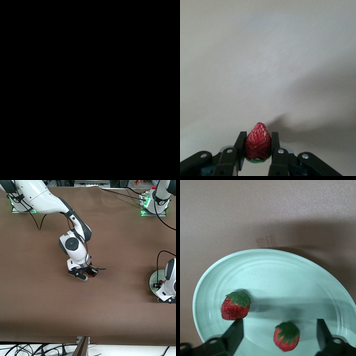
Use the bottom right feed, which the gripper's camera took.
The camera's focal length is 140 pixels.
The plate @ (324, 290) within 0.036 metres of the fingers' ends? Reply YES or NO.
NO
